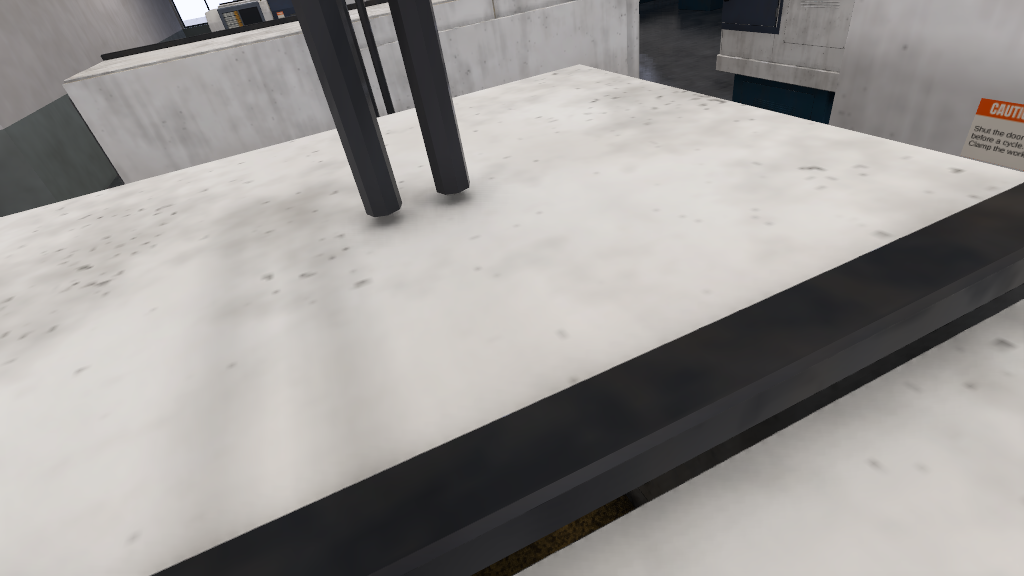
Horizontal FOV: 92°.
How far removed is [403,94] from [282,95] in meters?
0.51

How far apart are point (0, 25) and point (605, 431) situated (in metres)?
7.51

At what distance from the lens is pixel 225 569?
15.6 centimetres

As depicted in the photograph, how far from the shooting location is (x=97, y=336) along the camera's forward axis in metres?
0.33

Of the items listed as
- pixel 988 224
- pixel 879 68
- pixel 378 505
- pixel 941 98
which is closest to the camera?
pixel 378 505

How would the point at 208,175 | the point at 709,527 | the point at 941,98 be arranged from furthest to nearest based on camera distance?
1. the point at 941,98
2. the point at 208,175
3. the point at 709,527

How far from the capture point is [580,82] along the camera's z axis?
2.225 ft

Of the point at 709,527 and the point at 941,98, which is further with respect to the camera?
the point at 941,98

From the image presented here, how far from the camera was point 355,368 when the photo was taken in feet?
0.86

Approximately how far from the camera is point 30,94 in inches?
197.96

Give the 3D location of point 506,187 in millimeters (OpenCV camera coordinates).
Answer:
(-5, -86, 427)

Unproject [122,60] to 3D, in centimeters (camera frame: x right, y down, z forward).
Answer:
(-169.0, -98.7, 215.6)

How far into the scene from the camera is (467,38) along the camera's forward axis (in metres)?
2.26

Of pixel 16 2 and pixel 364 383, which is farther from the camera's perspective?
pixel 16 2

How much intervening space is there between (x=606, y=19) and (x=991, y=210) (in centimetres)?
258.7

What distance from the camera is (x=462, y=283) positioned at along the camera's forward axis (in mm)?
315

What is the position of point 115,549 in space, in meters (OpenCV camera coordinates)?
(-0.157, 0.103, 0.197)

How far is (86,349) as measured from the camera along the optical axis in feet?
1.04

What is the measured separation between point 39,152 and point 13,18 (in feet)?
5.79

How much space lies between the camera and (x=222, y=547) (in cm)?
16.3

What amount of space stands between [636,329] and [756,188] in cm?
17.9

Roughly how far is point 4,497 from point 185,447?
0.08 m

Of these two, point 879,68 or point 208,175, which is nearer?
point 208,175
